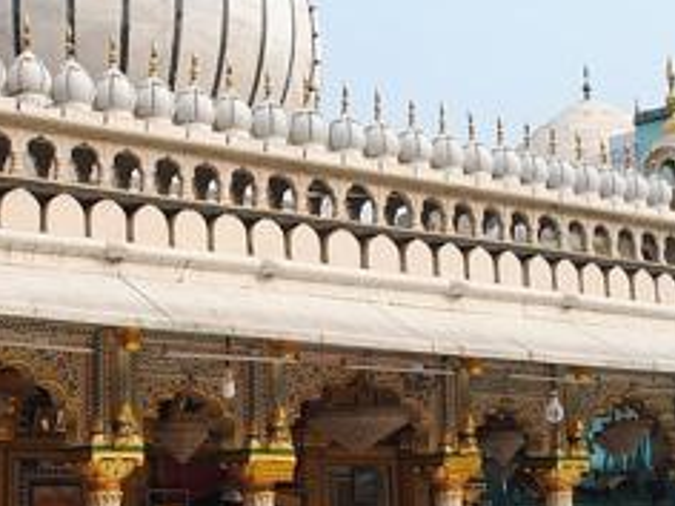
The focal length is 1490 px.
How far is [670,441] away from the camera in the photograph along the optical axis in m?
13.8

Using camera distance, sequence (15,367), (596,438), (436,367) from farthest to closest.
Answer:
(596,438) → (436,367) → (15,367)

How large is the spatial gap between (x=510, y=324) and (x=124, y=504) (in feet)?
11.3

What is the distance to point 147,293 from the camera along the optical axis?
980 centimetres

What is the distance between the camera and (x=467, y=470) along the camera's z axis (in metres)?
11.8

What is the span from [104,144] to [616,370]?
4.81 metres

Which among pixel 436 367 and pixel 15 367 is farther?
pixel 436 367

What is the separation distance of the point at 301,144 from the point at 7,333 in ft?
9.71

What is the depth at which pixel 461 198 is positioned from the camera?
40.5ft

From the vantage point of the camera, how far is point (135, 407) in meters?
10.0

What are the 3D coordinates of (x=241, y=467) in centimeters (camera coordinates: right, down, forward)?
(-68, 152, 1059)

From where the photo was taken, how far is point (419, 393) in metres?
11.8

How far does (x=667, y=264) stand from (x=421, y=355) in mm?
3408

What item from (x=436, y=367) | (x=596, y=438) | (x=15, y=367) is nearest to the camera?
(x=15, y=367)

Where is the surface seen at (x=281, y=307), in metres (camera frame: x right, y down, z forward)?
(-0.39, 0.38, 10.42)

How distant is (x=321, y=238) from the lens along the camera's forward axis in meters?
11.4

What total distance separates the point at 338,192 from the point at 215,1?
2896 mm

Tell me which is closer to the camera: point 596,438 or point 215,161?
point 215,161

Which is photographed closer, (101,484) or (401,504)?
(101,484)

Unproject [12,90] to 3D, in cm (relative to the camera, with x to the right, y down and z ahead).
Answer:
(-221, -111, 1001)

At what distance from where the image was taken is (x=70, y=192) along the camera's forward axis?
10084 millimetres

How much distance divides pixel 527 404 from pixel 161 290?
385 centimetres

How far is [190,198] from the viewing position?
10.7 metres
